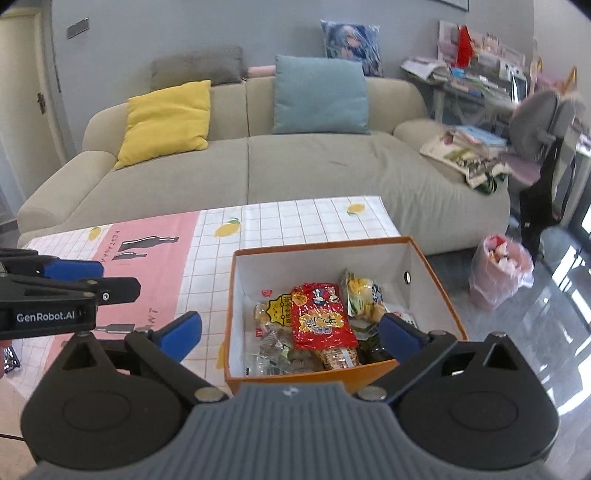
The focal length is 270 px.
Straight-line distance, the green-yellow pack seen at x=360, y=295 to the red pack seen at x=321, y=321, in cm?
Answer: 7.5 cm.
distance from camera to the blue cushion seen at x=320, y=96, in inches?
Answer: 43.6 in.
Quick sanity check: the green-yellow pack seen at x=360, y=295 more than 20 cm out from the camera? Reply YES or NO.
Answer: YES.
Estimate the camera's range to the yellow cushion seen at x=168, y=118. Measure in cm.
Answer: 104.5 cm.
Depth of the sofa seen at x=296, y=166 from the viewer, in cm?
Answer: 89.6 cm.
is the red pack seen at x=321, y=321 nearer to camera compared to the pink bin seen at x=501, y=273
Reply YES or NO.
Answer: YES.
